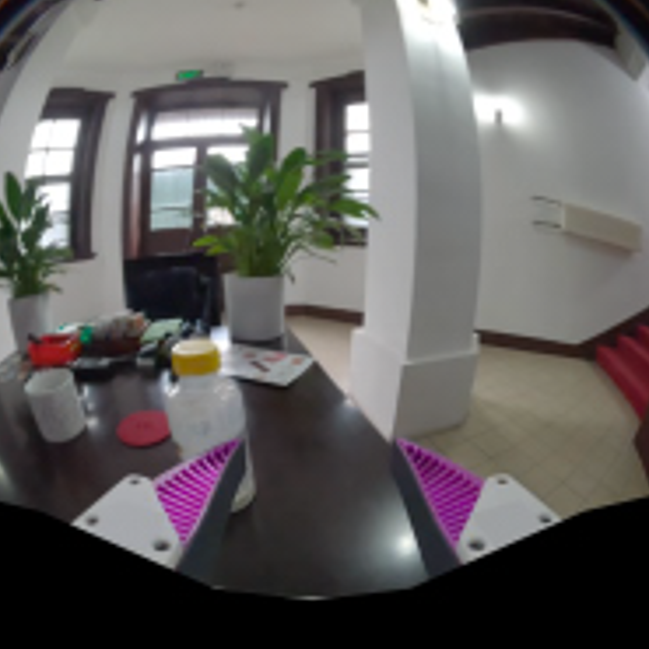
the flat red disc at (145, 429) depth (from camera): 36.2 centimetres
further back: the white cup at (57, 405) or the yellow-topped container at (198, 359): The white cup
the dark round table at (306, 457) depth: 34.7 centimetres
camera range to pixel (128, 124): 236.2 centimetres
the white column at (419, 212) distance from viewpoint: 116.3 centimetres
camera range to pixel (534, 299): 245.0 centimetres
